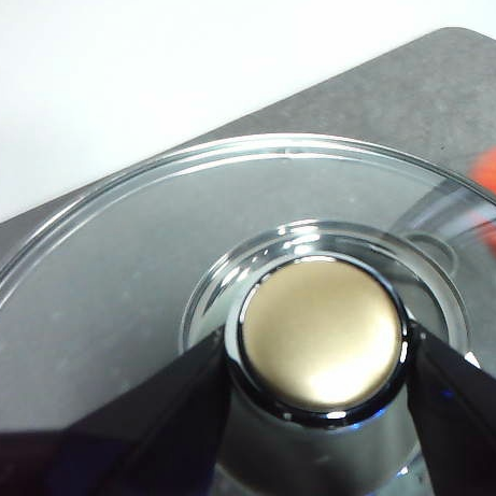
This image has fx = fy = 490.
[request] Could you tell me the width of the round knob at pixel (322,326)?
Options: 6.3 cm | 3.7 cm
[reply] 3.7 cm
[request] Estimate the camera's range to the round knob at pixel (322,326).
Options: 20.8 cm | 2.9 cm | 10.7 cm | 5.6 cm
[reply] 10.7 cm
